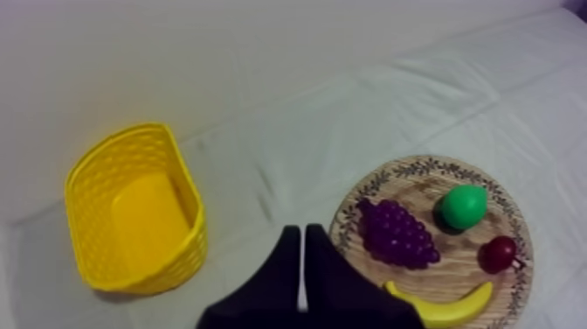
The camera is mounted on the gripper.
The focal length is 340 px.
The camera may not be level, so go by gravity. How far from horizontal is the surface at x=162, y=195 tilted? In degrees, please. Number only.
1
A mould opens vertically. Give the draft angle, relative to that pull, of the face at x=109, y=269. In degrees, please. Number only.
15
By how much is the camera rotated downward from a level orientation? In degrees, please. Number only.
58
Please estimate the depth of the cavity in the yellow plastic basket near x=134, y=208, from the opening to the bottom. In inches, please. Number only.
4.2
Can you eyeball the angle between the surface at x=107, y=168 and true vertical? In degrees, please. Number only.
4
